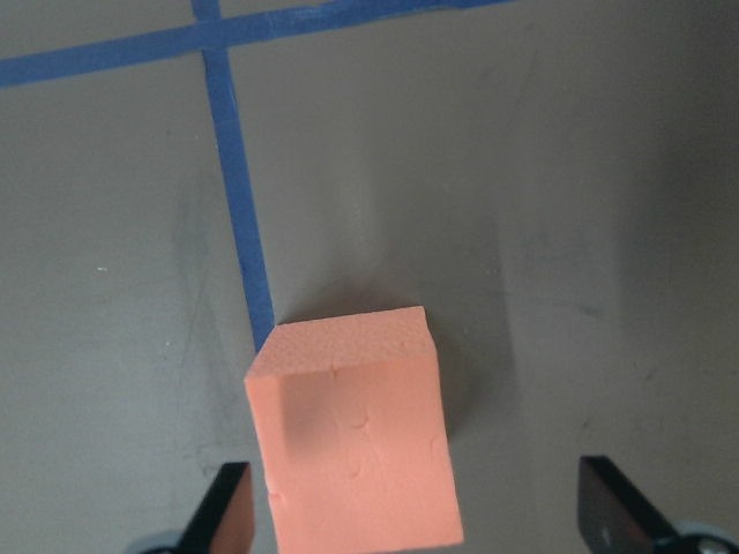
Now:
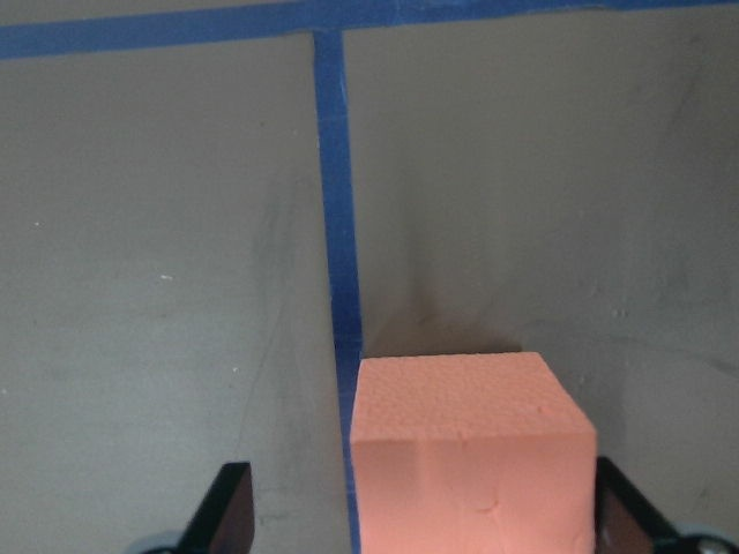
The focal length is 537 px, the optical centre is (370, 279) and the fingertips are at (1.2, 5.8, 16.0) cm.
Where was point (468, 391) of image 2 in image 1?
[352, 338]
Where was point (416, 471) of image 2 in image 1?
[299, 400]
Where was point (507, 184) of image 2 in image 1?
[381, 166]
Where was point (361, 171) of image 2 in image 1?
[256, 165]
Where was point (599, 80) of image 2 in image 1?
[450, 70]
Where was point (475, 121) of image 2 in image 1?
[348, 115]
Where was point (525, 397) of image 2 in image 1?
[395, 337]
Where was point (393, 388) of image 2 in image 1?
[292, 342]
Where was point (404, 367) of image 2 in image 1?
[308, 327]
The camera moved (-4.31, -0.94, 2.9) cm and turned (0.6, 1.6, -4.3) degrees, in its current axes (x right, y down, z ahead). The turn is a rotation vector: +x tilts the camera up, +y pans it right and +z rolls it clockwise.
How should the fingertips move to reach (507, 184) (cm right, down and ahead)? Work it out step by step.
Match in image 1: (381, 166)
Lens distortion: small
Without the rotation = (381, 166) rotated by (-0.6, -1.6, 4.3) degrees = (374, 172)
Parallax in x = 374 − 507 = -133 px
Pixels from centre = 374 − 370 = 4 px
Depth = (focal length × move right − pixels from centre × move ahead) ÷ parallax = (537 × (-4.31) − 4 × 2.9) ÷ (-133) = (-2314.47 − 11.6) ÷ (-133) = -2326.07 ÷ (-133) = 17.5 cm
Right of the camera = (x − centre x) × depth ÷ focal length = (507 − 370) × 17.5 ÷ 537 = 4.5 cm
Down from the camera = (y − centre y) × depth ÷ focal length = (184 − 279) × 17.5 ÷ 537 = -3.1 cm
Offset = (right, down, depth) − fingertips = (4.5, -3.1, 17.5) − (1.2, 5.8, 16.0) = (3.3, -8.9, 1.5) cm
Between the fingers? no
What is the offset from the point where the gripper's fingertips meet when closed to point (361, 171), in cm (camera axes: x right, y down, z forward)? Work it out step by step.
Match in image 1: (256, 165)
Lens distortion: small
Without the rotation = (256, 165) rotated by (-0.6, -1.6, 4.3) degrees = (249, 161)
Parallax in x = 249 − 361 = -112 px
Pixels from centre = 249 − 370 = -121 px
Depth = (focal length × move right − pixels from centre × move ahead) ÷ parallax = (537 × (-4.31) − (-121) × 2.9) ÷ (-112) = (-2314.47 − (-350.9)) ÷ (-112) = -1963.57 ÷ (-112) = 17.5 cm
Right of the camera = (x − centre x) × depth ÷ focal length = (361 − 370) × 17.5 ÷ 537 = -0.3 cm
Down from the camera = (y − centre y) × depth ÷ focal length = (171 − 279) × 17.5 ÷ 537 = -3.5 cm
Offset = (right, down, depth) − fingertips = (-0.3, -3.5, 17.5) − (1.2, 5.8, 16.0) = (-1.5, -9.3, 1.5) cm
Between the fingers? no
